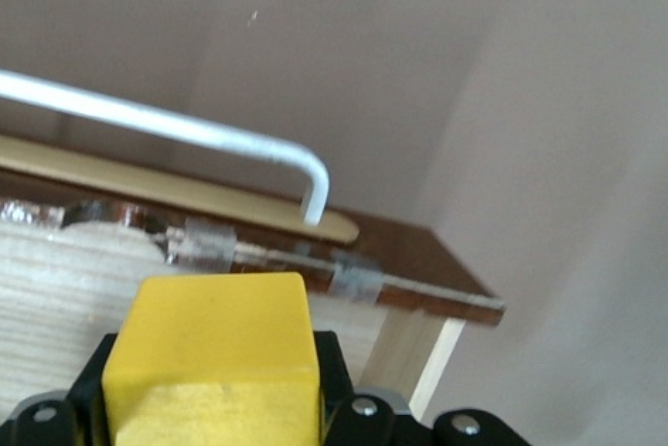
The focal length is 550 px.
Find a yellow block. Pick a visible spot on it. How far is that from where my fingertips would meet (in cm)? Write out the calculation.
Where the fingertips would meet: at (219, 357), depth ≈ 16.4 cm
Yellow block: at (212, 392), depth ≈ 11.7 cm
Ahead = object depth - fingertip depth = 11.7 - 16.4 = -4.7 cm
Right of the fingertips ≈ 0.2 cm
Down from the fingertips ≈ -0.9 cm
Straight-line distance = √(ahead² + right² + down²) = √((-4.7)² + 0.2² + (-0.9)²) = 4.8 cm
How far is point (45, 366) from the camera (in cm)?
29.1
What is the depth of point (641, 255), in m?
0.448
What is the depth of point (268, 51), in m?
0.365
